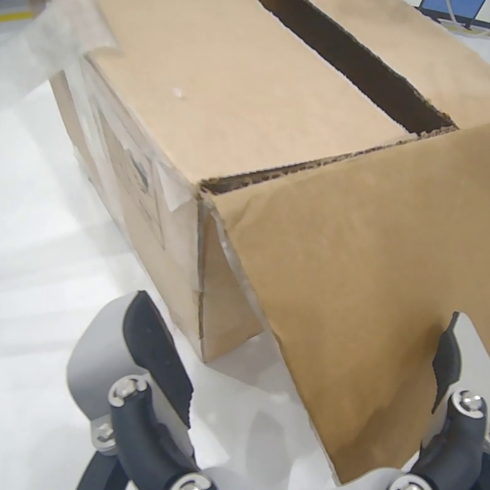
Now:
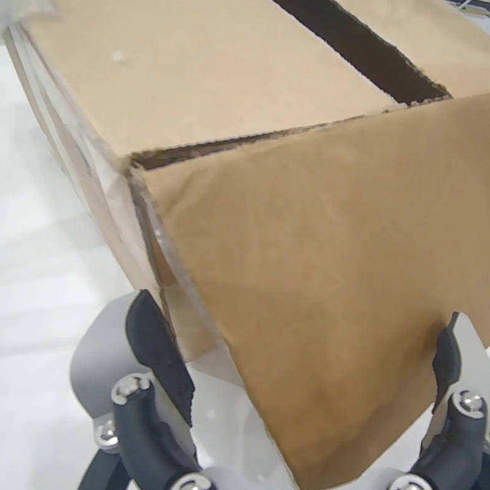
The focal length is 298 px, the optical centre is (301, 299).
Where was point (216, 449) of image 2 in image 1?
[228, 447]
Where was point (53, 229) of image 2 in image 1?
[79, 235]
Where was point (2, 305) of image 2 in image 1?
[30, 305]
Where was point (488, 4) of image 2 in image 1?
out of view
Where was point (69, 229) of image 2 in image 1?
[94, 236]
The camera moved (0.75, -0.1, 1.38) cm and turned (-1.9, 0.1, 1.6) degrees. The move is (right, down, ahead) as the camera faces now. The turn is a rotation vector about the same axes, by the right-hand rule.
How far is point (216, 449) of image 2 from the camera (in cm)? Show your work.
Same point in image 1: (228, 447)
Lens distortion: small
Without the rotation = (228, 447) rotated by (1.9, -0.1, -1.6) degrees = (233, 437)
Shift in x = 233 - 216 = 17 px
Pixels from centre = 233 - 301 = -68 px
Depth = (focal length · move right - pixels from centre · move ahead) / shift = (298 · 0.75 - (-68) · 1.38) / 17 = (223.5 - (-93.84)) / 17 = 317.34 / 17 = 18.7 cm
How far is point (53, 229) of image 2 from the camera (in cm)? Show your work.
Same point in image 1: (79, 235)
Lens distortion: too large to triangulate
Depth by eye ≈ 22.0 cm
